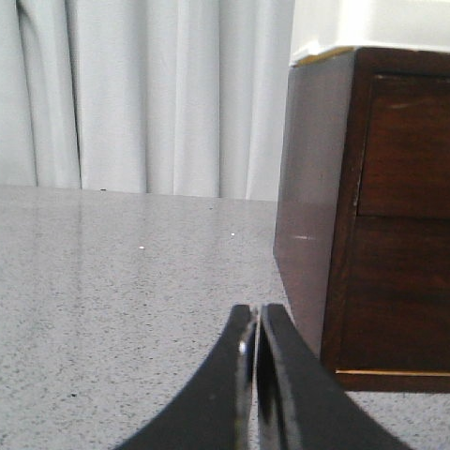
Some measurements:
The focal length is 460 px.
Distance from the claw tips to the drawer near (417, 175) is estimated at 18.4 centimetres.
